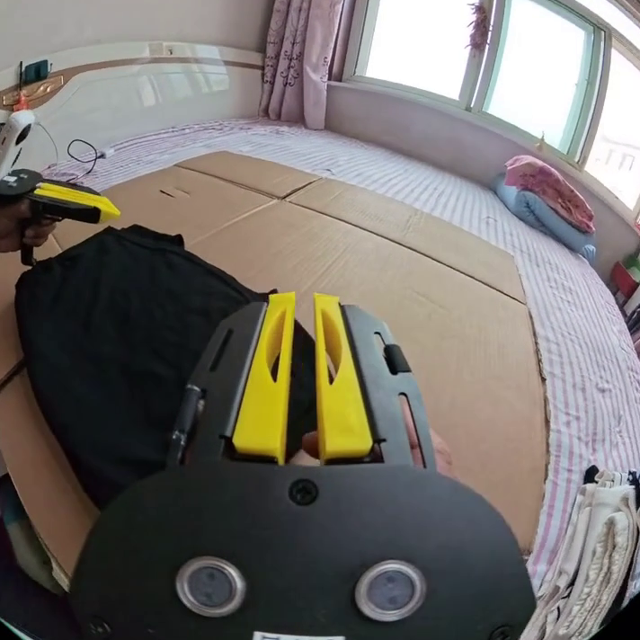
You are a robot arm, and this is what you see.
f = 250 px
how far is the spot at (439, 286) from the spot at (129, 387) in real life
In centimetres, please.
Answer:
66.3 cm
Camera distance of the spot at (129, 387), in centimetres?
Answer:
27.8 cm
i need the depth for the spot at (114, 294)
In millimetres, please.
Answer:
376 mm
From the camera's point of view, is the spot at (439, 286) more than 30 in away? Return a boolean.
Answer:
false
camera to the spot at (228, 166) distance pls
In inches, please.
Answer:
37.3 in
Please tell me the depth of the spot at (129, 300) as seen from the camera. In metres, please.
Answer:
0.377 m
